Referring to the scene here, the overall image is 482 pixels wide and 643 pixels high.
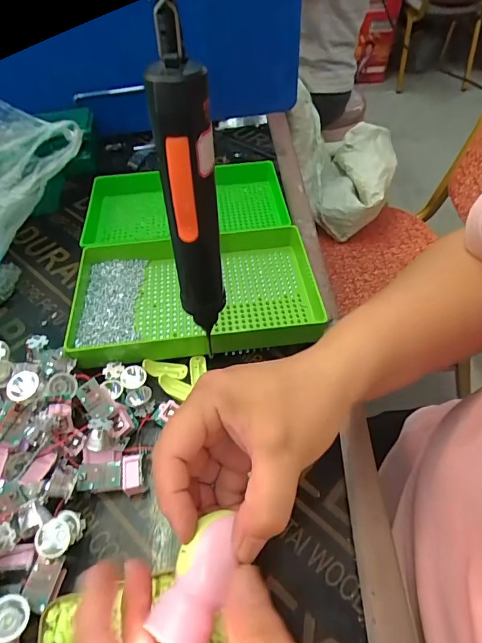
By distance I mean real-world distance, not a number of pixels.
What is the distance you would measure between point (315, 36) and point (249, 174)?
0.71 m

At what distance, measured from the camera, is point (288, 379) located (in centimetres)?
23.1

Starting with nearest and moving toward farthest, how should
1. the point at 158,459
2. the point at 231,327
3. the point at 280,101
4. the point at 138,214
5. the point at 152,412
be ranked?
the point at 158,459
the point at 152,412
the point at 231,327
the point at 138,214
the point at 280,101

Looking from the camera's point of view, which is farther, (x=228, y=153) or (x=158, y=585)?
(x=228, y=153)

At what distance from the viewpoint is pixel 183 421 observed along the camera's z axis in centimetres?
21.9

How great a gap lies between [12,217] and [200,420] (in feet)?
1.24

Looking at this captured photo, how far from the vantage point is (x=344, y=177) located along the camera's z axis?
920 millimetres

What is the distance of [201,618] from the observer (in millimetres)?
191

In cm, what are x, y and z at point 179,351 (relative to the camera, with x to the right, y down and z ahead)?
(-5.9, 2.9, 38.8)

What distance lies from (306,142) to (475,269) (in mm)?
649

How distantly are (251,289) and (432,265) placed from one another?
0.610ft

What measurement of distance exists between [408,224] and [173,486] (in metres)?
0.91

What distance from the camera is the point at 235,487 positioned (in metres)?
0.26

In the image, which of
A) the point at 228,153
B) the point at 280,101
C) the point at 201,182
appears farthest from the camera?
the point at 280,101

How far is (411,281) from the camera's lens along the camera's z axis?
1.024 ft

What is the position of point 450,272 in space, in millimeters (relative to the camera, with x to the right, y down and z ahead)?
(161, -37, 311)

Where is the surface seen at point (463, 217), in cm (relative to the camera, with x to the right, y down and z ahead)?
(50.0, -23.4, 90.8)

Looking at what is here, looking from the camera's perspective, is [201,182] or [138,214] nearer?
[201,182]

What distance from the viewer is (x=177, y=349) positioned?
1.266 feet

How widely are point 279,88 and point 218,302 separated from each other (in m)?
0.65

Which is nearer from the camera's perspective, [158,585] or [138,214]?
[158,585]

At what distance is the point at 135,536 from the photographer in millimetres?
305

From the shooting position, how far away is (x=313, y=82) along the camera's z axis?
1.15 meters
